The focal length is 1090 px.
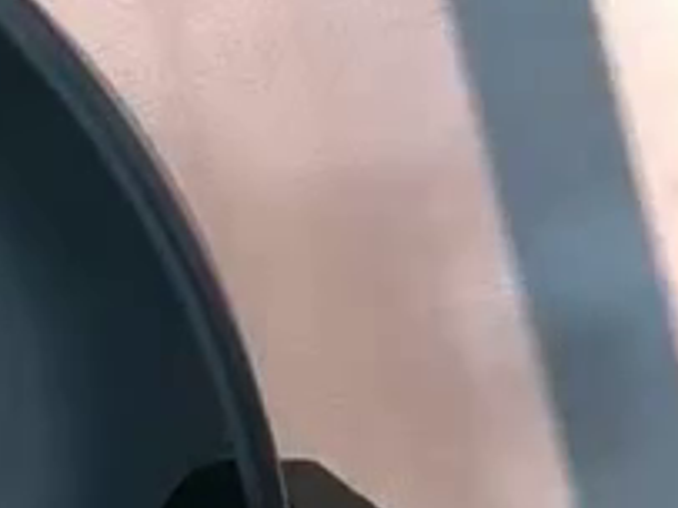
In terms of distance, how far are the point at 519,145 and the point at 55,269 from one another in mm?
103

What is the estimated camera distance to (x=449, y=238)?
0.665 feet

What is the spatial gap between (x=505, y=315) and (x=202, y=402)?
0.096 metres

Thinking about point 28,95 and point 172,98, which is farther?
point 172,98

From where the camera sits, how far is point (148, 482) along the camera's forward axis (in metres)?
0.125

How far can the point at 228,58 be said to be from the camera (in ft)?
0.662

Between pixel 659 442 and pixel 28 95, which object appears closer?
pixel 28 95

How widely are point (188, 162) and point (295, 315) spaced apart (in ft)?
0.114

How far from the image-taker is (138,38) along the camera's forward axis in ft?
0.660

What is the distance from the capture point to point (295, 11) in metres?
0.202

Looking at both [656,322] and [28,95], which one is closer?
[28,95]

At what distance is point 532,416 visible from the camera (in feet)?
0.667

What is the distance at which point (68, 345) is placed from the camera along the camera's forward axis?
0.421 feet

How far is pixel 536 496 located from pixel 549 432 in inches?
0.47

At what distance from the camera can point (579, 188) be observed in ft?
0.667

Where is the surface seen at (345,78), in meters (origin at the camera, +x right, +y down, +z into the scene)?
(0.000, -0.032, 0.202)

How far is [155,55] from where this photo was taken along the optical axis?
20.1cm

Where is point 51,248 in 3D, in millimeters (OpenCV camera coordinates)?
(-34, -1, 125)

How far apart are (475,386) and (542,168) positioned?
4.1cm

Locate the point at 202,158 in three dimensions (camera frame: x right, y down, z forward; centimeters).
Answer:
(-2.6, -1.8, 20.2)
